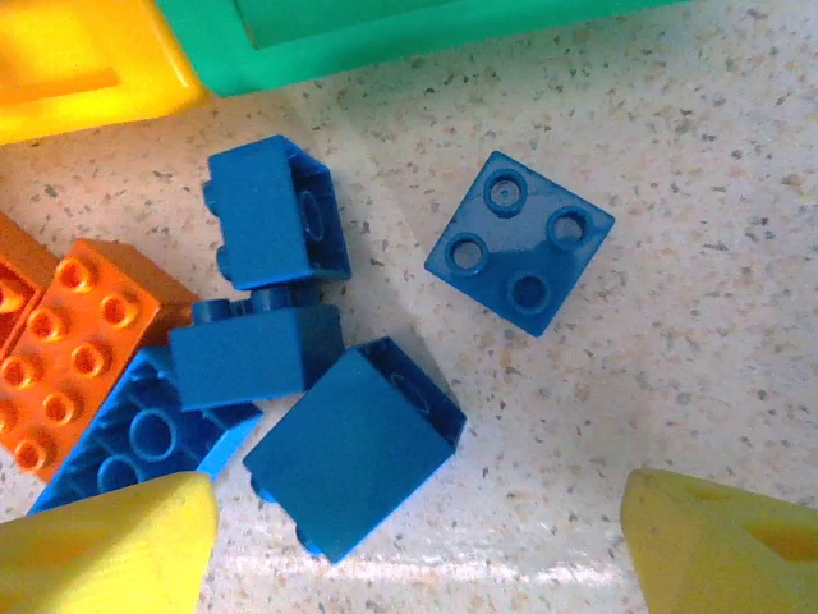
(1) Exchanging the separate blue square brick near (269, 192) with the small blue plastic brick near (518, 243), does the small blue plastic brick near (518, 243) travel toward the image's right or left side?
Solution: Left
(2) If the gripper is at the image centre, which way, right or left, must it move in the image to reach the orange brick near (27, 262)?
Solution: Left
(3) Suppose a straight sweep across the picture passes the separate blue square brick near (269, 192) and then the orange brick near (27, 262). Does it end on the right or left side?
Solution: Left
(4) Were the orange lego near (109, 303) dragged directly away from the gripper, would it drift right or left in this view?
Solution: Left
(5) In image pixel coordinates, with x growing rightward, does the orange lego near (109, 303) have a larger x value than the small blue plastic brick near (518, 243)?
Solution: No
